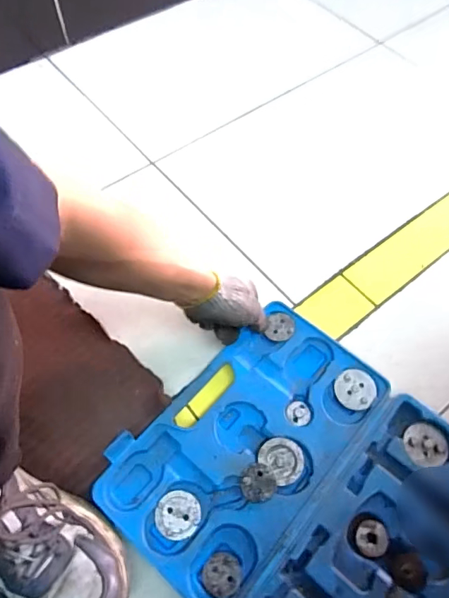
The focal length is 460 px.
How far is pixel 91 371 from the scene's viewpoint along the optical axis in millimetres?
605

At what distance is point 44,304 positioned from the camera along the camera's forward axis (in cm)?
64.7

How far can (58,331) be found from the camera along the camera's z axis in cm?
63.0

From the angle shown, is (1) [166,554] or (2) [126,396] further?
(2) [126,396]

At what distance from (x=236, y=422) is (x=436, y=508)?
24.2 cm

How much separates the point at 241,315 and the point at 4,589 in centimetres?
36.2

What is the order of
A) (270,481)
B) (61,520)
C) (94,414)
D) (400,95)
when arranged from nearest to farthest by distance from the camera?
(61,520)
(270,481)
(94,414)
(400,95)

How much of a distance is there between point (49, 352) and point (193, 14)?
84.2 cm

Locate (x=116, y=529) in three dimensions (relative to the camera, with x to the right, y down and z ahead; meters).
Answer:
(-0.118, 0.252, 0.502)

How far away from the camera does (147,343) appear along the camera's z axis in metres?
0.636

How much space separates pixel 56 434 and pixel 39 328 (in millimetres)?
149

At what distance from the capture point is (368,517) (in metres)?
0.509

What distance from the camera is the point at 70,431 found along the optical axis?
568 millimetres

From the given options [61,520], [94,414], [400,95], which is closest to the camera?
[61,520]

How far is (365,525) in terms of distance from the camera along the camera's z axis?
0.504 metres

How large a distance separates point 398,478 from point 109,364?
382 millimetres

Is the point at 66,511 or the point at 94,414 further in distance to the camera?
the point at 94,414

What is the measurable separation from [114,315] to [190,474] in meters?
0.245

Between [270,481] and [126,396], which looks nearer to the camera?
[270,481]

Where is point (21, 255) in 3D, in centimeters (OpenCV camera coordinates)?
(-7.0, -1.5, 15.8)

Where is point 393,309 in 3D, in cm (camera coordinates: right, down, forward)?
(24.8, 1.5, 67.4)

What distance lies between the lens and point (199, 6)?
3.483ft

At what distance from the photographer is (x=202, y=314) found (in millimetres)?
556
